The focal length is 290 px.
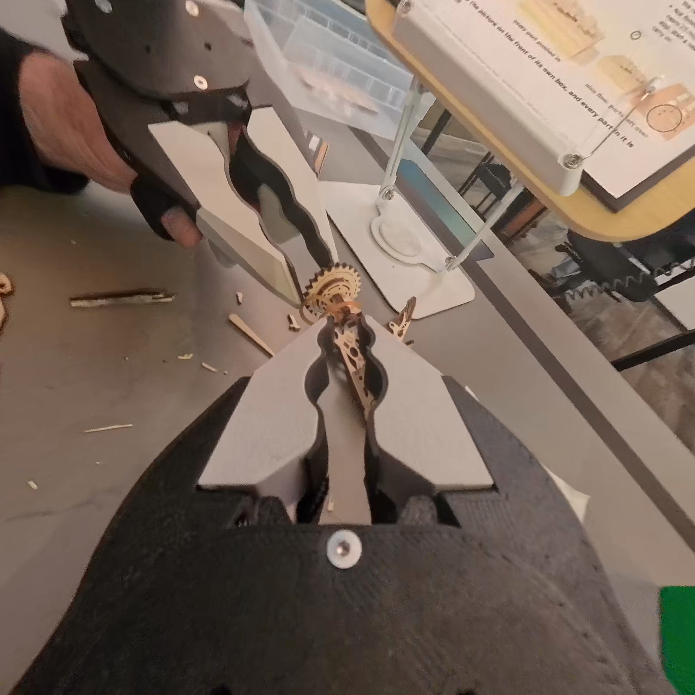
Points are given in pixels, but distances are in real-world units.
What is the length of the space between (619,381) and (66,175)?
71.6cm

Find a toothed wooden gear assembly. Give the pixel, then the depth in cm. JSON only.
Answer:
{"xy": [333, 287], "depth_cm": 15.2}

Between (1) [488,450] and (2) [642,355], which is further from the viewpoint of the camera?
(2) [642,355]

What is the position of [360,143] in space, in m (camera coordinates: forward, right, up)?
(0.510, 0.023, 0.356)

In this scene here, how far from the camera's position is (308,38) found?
397 mm

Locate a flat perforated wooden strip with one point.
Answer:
(353, 361)

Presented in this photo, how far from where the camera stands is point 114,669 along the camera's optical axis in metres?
0.04

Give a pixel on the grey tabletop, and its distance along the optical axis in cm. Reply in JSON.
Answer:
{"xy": [113, 376], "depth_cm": 17.8}

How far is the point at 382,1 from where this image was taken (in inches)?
10.55

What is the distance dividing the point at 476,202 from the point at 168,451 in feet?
9.53

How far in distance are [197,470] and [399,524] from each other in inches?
1.79

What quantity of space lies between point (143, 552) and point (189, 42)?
0.21m

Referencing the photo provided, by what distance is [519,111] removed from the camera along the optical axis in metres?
0.22

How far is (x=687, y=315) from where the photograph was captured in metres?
3.13

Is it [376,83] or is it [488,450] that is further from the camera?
[376,83]

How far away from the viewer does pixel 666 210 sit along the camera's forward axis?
0.688 feet

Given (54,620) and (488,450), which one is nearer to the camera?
(488,450)

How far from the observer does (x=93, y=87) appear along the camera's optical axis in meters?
0.12

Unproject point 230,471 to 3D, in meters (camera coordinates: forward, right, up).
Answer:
(0.065, -0.026, -0.028)

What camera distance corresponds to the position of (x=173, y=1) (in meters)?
0.14
